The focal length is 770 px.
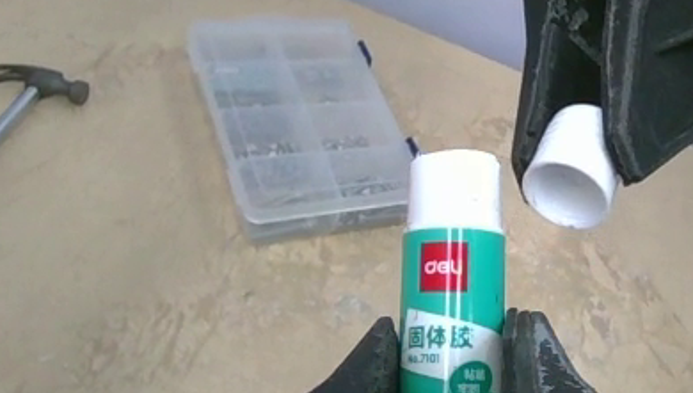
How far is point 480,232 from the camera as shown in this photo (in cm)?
13.4

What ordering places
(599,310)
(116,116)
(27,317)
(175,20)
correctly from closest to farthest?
(27,317) < (599,310) < (116,116) < (175,20)

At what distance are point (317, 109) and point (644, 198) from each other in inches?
12.49

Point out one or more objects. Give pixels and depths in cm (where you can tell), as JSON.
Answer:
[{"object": "glue stick", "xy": [454, 283], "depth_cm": 13.1}, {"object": "cap", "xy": [574, 169], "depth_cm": 15.2}, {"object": "clear parts box", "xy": [297, 123]}]

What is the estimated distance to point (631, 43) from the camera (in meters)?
0.16

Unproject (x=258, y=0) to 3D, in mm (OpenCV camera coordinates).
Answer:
(-79, -186, 761)

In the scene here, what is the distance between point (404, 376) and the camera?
10.7cm

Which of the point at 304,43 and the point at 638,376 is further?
the point at 304,43

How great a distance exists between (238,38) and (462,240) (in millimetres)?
544

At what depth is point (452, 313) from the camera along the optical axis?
12.9 cm

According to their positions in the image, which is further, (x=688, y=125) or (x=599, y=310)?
(x=599, y=310)

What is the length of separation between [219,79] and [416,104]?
0.600 ft

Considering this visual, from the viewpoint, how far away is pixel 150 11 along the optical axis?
71.6 cm

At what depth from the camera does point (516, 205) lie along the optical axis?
64.7 cm

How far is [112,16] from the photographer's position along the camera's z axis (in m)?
0.70

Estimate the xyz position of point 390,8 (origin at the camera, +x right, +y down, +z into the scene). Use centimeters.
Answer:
(4.9, -20.1, 82.3)

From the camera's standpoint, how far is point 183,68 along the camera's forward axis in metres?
0.68
